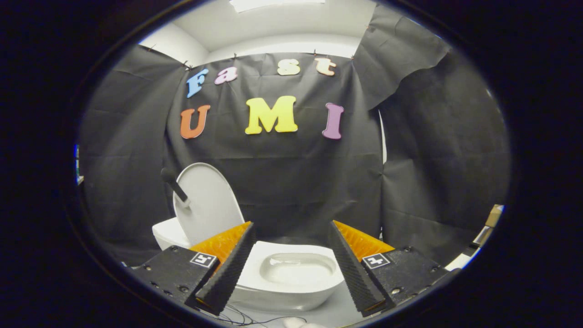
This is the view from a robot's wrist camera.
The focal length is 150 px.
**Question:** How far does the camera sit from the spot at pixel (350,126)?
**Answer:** 103.7 cm

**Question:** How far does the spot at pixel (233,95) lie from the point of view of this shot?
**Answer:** 104.1 cm

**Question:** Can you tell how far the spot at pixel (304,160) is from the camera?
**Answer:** 108.1 cm

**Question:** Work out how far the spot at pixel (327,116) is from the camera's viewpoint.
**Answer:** 103.7 cm

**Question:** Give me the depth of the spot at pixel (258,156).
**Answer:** 108.1 cm

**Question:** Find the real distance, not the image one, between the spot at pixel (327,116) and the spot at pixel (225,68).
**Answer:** 118.6 cm

